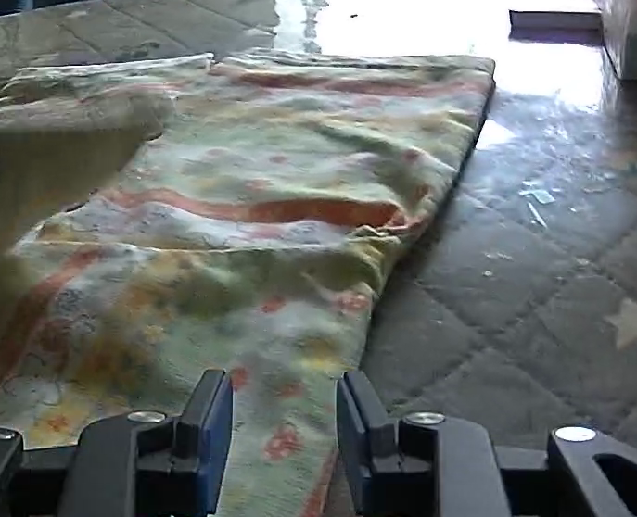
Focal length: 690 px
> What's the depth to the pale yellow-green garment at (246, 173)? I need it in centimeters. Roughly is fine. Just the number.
32
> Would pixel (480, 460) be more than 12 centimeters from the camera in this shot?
no
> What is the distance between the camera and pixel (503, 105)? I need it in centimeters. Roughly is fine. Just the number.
36
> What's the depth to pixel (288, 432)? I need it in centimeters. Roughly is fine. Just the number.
20
